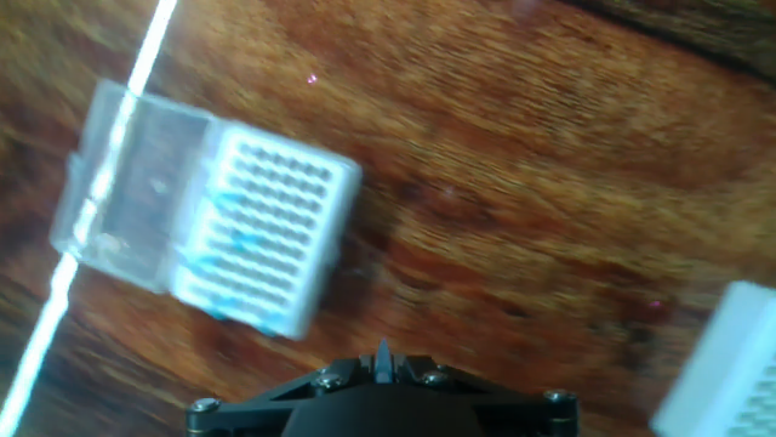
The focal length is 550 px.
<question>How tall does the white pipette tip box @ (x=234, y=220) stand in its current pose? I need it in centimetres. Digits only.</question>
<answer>5.9</answer>
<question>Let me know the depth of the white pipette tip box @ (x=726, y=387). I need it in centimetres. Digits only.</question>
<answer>33.8</answer>
